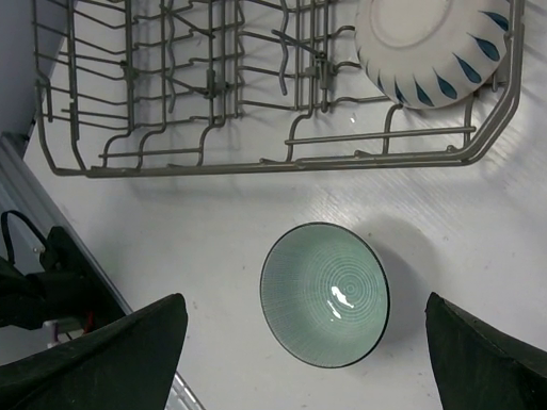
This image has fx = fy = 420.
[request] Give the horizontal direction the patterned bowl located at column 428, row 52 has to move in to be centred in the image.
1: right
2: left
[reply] 2
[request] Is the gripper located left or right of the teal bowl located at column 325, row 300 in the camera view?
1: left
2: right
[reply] 1
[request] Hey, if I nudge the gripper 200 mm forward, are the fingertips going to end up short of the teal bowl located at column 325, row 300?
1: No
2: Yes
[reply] 1
